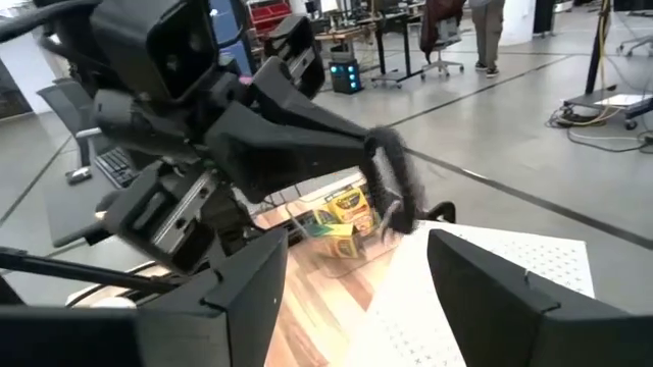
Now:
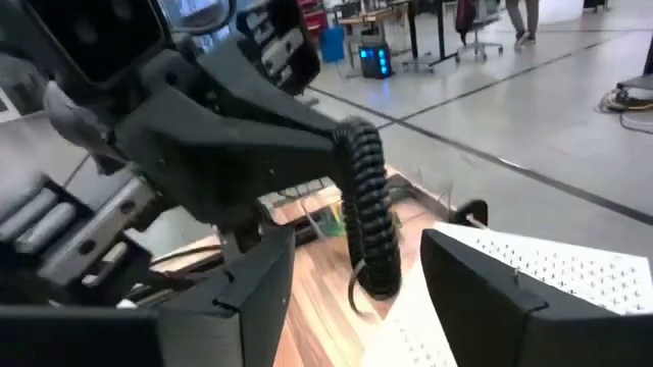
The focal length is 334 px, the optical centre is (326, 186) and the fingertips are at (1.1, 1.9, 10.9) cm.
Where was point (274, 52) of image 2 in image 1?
[296, 68]
